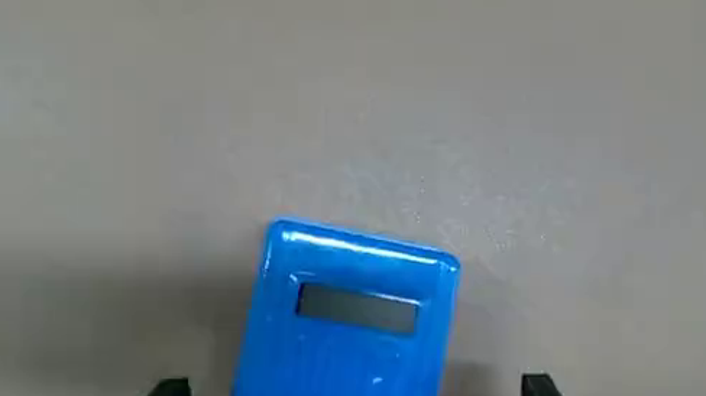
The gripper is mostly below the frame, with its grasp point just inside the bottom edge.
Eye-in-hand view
Q1. The gripper needs to line up with the blue rectangular eraser at [342, 385]; what side-to-side move does that take?
A1. 4 millimetres left

Q2. What distance is the blue rectangular eraser at [342, 385] from the camera at?
A2. approximately 140 millimetres

